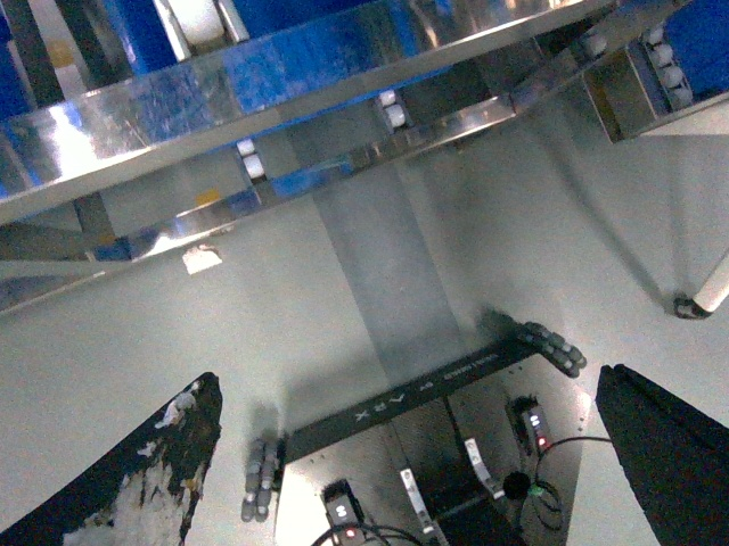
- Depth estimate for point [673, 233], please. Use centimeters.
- 109.3 cm
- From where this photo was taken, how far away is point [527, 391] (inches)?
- 32.5 in
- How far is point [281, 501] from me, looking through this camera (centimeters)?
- 78.2 cm
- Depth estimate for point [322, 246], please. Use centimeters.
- 94.1 cm
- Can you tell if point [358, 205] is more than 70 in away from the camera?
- No
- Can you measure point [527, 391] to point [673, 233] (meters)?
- 0.598 m
